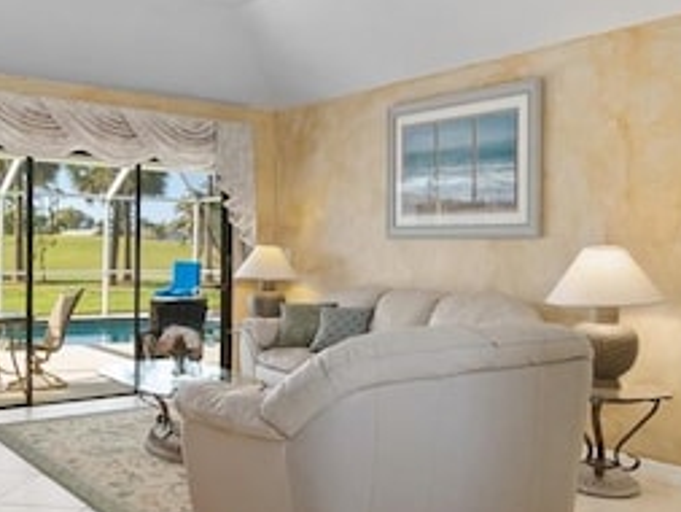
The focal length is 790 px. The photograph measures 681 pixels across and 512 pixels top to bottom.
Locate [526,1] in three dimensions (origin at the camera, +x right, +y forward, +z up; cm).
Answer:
(110, 484, 153)

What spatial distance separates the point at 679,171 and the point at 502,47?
1.49 meters

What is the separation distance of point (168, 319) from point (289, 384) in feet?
14.4

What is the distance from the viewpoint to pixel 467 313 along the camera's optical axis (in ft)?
17.0

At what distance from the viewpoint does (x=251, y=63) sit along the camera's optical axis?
6.69 m

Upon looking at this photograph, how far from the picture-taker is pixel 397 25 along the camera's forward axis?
5.58 metres

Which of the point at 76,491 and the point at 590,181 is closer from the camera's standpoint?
the point at 76,491

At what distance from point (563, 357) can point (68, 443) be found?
3070mm

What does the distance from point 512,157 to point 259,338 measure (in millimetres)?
2267

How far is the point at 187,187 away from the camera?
7102 millimetres

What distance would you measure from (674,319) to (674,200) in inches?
25.4

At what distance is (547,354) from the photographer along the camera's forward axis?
9.97ft

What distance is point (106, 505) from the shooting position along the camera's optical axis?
3597 mm

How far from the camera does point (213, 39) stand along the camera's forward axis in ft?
20.8

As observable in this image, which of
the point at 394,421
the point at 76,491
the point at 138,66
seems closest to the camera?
the point at 394,421

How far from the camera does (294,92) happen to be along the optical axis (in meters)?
6.87

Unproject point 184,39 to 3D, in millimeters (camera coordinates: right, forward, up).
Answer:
(-1256, 6206, 1719)

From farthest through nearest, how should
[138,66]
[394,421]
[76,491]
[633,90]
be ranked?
[138,66]
[633,90]
[76,491]
[394,421]

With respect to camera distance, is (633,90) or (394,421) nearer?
(394,421)

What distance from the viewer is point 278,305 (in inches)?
262

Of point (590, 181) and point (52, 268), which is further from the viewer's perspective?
point (52, 268)

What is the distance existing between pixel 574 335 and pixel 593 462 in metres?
1.47

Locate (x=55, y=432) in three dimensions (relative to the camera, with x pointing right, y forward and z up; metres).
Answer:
(-1.85, 4.95, -1.14)
